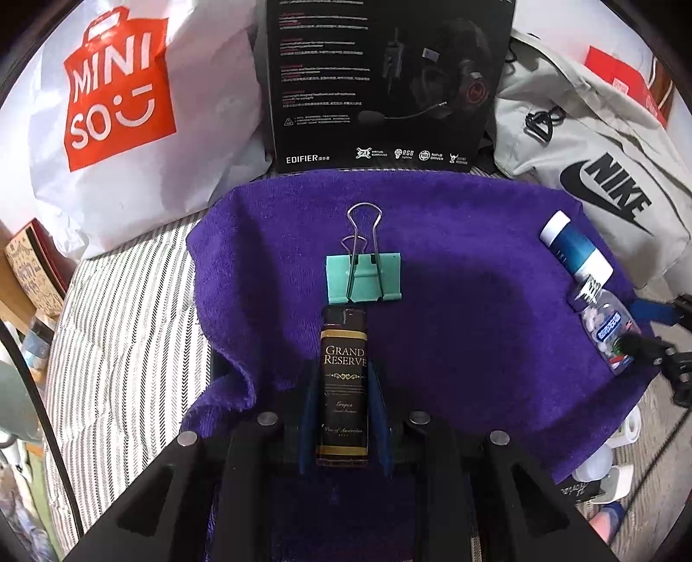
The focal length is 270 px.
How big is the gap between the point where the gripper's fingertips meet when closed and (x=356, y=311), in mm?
30

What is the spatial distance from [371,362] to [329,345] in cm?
2.2

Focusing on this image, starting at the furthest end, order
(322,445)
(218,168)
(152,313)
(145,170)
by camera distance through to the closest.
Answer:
1. (218,168)
2. (152,313)
3. (145,170)
4. (322,445)

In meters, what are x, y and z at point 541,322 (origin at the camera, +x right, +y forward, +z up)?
(0.139, 0.147, -0.016)

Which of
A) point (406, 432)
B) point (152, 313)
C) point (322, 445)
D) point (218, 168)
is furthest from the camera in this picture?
point (218, 168)

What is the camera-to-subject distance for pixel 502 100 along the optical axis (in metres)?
0.184

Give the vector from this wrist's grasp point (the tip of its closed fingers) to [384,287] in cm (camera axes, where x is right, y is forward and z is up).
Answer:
(2.4, 1.5, 4.2)

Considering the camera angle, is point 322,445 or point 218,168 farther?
point 218,168

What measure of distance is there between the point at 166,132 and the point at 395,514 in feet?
0.771

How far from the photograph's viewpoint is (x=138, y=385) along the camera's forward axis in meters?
0.120

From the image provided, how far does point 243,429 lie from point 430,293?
0.414 feet

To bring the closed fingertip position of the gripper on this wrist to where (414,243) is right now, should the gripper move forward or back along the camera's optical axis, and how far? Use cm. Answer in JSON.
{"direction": "forward", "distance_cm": 4.5}

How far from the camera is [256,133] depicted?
18.5 centimetres

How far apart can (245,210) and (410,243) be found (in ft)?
0.366

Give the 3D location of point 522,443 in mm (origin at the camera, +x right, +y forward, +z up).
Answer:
(99, 105, -79)

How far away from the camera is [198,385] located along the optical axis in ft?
0.412

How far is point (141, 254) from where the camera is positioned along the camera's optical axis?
0.173m

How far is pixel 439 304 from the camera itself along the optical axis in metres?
0.150

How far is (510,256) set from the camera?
0.177 metres

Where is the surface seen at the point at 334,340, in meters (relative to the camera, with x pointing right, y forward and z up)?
(-0.004, 0.125, -0.019)

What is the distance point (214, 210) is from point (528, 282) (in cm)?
22.6

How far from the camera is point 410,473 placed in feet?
0.219

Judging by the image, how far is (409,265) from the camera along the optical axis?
0.165 m

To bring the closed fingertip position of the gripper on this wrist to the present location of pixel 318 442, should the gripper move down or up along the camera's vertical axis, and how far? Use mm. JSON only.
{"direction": "down", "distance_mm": 25}

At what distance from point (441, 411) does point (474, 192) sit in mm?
168

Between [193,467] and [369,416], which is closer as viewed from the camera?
[193,467]
